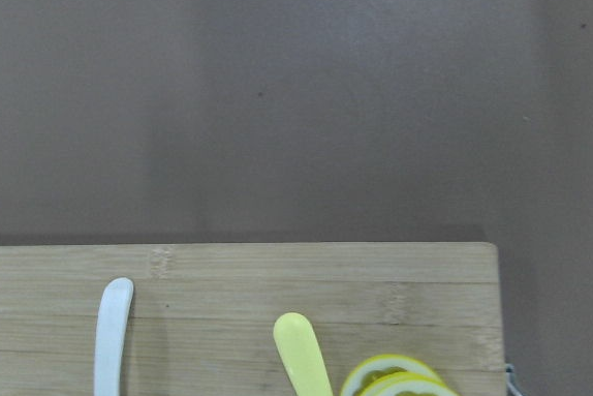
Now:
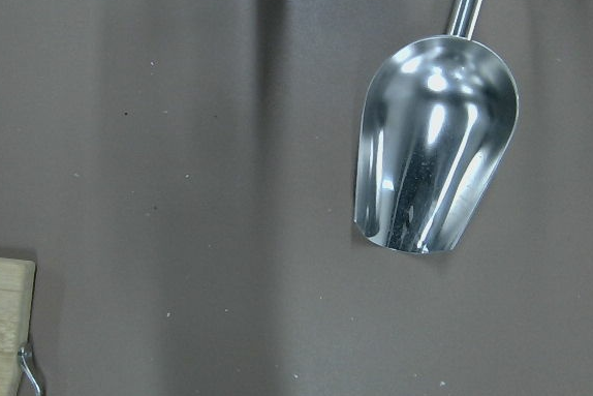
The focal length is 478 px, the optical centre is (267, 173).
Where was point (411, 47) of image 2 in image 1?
out of view
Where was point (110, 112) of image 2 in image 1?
[561, 26]
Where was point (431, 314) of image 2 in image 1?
out of view
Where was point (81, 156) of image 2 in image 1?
[528, 92]
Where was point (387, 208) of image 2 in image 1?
out of view
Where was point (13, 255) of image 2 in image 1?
[452, 238]
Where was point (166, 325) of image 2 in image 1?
out of view
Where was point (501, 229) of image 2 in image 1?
out of view
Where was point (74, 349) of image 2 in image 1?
[568, 359]
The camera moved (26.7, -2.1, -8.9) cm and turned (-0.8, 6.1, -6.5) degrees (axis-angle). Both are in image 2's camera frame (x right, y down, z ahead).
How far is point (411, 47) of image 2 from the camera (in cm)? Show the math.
Same point in image 1: out of view, so can't triangulate
Estimated depth ≈ 31.4 cm
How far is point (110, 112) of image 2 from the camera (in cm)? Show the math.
Same point in image 1: (561, 26)
Lens distortion: small
With the camera's turn undone = (561, 26) rotated by (0.8, -6.1, 6.5) degrees = (510, 57)
Shift in x = 510 − 110 = 400 px
Pixels from centre = 510 − 267 = 243 px
Depth = (focal length × move right − pixels from centre × move ahead) ÷ shift = (478 × 26.7 − 243 × (-8.9)) ÷ 400 = (12762.6 − (-2162.7)) ÷ 400 = 14925.3 ÷ 400 = 37.3 cm
